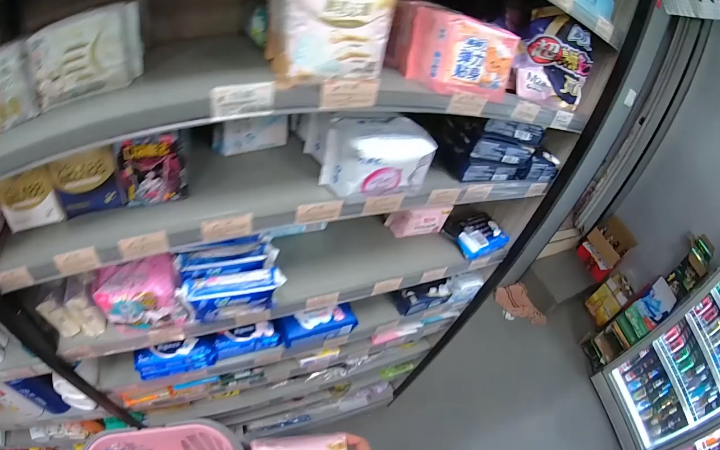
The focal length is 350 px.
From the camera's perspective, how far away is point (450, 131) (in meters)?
0.519

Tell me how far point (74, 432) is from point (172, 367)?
1.715 feet

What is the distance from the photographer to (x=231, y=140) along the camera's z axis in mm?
445

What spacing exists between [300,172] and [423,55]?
22.1cm

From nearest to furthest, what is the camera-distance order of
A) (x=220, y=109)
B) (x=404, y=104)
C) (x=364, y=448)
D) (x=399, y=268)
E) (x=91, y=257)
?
1. (x=220, y=109)
2. (x=91, y=257)
3. (x=364, y=448)
4. (x=404, y=104)
5. (x=399, y=268)

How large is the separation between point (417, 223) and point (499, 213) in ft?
0.725

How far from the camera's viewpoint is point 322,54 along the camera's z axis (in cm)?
26.9

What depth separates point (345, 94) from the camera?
309 millimetres

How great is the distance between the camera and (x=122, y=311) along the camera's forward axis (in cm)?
37.9

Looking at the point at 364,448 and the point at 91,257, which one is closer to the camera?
the point at 91,257

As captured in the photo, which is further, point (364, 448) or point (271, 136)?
point (271, 136)

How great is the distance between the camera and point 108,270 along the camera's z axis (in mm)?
393

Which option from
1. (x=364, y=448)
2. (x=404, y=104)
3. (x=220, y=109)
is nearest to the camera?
(x=220, y=109)

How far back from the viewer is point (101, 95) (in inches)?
10.58

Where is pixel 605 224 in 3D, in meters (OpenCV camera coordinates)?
(1.876, -0.089, 2.150)

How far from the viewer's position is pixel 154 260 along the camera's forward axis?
416 mm

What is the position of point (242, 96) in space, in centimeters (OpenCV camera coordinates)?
(-9.5, -11.2, 26.7)

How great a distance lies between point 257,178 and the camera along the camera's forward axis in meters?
0.434

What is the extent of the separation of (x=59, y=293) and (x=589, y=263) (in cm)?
274.1

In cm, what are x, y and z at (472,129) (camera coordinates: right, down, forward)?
(16.5, -14.3, 47.4)

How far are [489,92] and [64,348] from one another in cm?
70.3

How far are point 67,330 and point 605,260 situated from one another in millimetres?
2633

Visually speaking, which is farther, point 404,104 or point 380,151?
point 404,104
